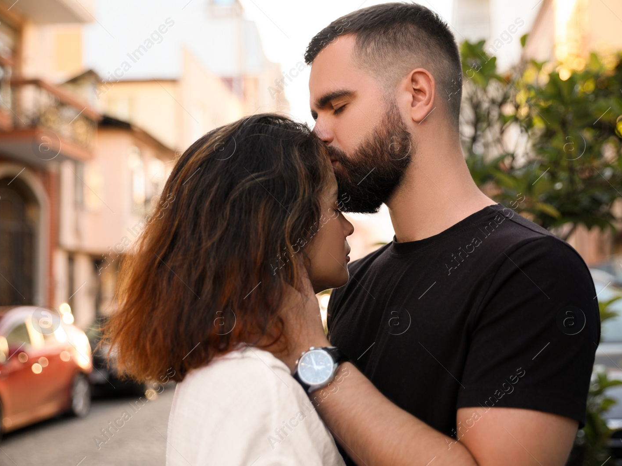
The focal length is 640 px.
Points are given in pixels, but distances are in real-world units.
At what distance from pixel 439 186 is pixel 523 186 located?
44.9 inches

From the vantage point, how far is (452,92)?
218cm

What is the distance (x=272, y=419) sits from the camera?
4.63 feet

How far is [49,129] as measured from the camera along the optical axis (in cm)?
1436

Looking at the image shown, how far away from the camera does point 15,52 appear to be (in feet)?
48.1

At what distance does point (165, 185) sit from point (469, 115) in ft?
8.11

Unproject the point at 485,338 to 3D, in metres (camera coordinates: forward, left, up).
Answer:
(1.55, -0.42, -0.26)

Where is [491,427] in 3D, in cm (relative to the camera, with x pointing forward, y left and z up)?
(143, -40, -44)

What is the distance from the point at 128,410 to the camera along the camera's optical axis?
11.1 m

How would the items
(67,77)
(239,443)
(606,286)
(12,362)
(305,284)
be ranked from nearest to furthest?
1. (239,443)
2. (305,284)
3. (606,286)
4. (12,362)
5. (67,77)

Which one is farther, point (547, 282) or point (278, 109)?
point (278, 109)

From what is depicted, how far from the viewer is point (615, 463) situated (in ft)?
12.4

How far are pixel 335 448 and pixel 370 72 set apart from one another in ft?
3.87

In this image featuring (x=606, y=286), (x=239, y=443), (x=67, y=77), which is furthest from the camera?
(x=67, y=77)

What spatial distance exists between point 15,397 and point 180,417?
7558 mm

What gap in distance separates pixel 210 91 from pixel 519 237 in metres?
27.8

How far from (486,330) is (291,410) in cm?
51

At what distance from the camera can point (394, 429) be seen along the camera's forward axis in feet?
4.81

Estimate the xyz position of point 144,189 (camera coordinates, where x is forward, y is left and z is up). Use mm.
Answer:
(23758, 6208, 1630)

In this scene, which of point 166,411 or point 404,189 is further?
point 166,411

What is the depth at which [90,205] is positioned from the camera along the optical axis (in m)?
19.4

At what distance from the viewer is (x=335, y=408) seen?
60.6 inches

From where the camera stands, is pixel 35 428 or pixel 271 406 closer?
pixel 271 406
